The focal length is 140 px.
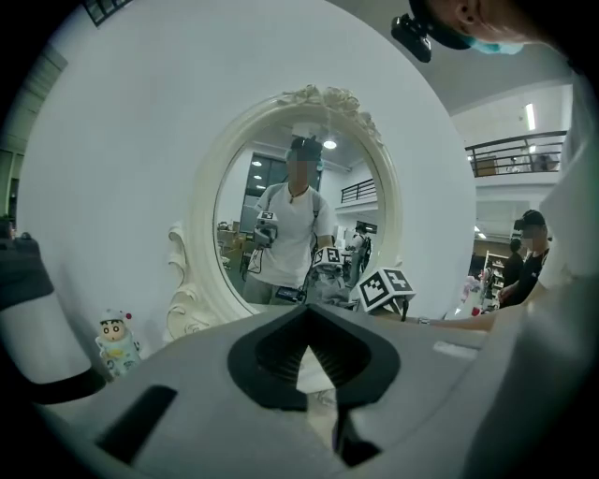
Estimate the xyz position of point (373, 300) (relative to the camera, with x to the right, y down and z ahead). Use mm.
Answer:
(124, 112, 222)

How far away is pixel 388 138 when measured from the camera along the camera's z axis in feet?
1.140

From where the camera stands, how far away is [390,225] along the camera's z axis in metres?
0.383

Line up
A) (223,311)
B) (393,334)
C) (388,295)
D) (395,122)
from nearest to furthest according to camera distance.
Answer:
(393,334), (388,295), (223,311), (395,122)

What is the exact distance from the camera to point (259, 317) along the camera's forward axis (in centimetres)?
8.4

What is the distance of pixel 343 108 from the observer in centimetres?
28.3

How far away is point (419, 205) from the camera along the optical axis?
0.417 m

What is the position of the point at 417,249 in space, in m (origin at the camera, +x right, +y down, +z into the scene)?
(0.420, 0.044, 0.434)

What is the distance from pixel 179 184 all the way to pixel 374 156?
49.4 cm

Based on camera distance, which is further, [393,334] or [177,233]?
[177,233]

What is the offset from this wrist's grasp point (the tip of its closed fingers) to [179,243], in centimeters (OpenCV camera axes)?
(-25.4, -4.1, 11.8)

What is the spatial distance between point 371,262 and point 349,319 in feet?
1.246

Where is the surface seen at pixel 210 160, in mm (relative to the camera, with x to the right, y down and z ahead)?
(-183, -152, 230)

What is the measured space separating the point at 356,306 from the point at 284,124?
45.9 centimetres

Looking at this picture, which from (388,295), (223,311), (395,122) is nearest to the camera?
(388,295)

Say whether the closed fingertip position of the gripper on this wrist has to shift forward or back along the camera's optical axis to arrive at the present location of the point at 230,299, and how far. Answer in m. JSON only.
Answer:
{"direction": "forward", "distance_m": 0.176}

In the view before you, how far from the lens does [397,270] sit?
0.814 ft

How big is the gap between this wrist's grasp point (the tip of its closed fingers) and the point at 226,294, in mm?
259

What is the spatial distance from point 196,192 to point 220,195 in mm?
54

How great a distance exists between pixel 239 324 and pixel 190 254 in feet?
0.804

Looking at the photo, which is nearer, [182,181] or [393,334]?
[393,334]

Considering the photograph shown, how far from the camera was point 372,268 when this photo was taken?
404 millimetres

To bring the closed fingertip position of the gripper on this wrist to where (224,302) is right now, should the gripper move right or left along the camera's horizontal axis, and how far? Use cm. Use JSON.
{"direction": "left", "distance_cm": 18.3}

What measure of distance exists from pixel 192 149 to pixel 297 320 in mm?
354

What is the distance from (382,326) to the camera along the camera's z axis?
68 mm

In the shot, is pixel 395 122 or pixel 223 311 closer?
pixel 223 311

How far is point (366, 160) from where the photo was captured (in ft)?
1.249
